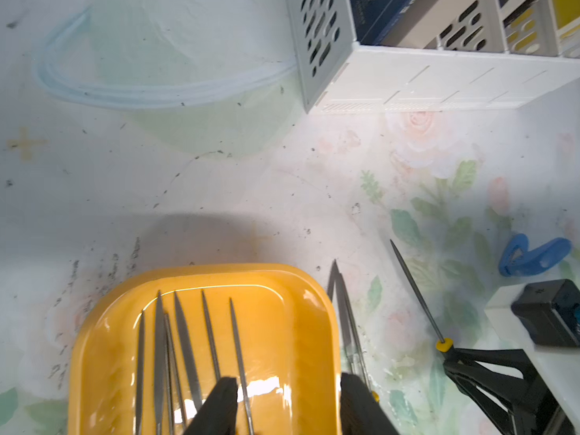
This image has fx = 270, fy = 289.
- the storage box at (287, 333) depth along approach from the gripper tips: 0.119 metres.
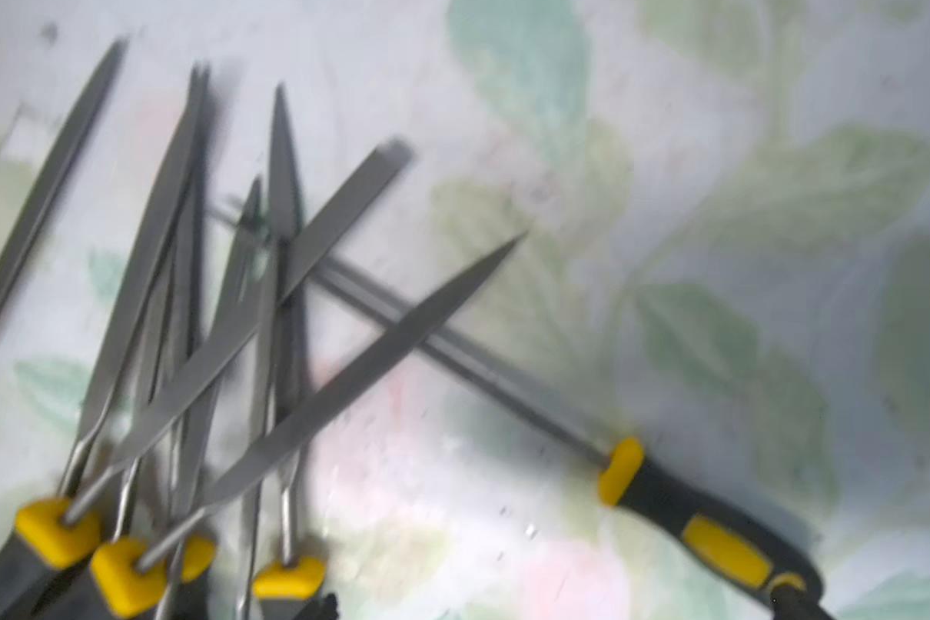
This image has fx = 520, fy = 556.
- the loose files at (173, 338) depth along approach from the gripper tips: 0.056 metres.
